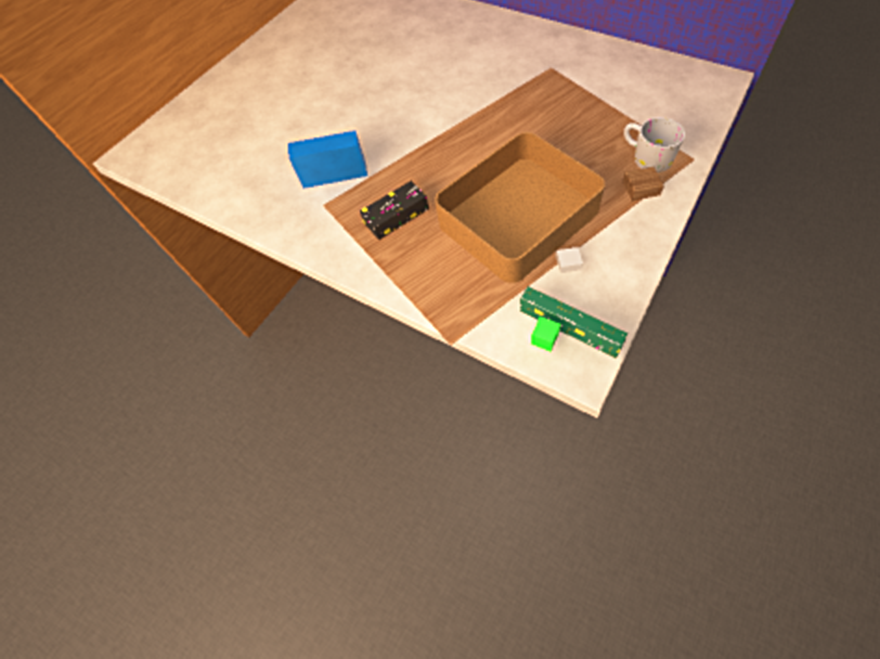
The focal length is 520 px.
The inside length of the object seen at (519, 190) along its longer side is 233 millimetres.
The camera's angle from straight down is 29°.
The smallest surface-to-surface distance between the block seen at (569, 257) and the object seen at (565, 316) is 73 millimetres.
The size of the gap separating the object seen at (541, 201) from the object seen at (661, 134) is 122 millimetres.
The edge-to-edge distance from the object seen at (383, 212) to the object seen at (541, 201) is 32 millimetres.
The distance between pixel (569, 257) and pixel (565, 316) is 131 millimetres.
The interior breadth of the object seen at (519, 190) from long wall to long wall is 193 millimetres.
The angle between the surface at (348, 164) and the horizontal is 90°.
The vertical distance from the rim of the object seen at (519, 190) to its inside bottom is 63 millimetres.
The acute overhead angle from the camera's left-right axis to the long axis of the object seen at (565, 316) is 34°.
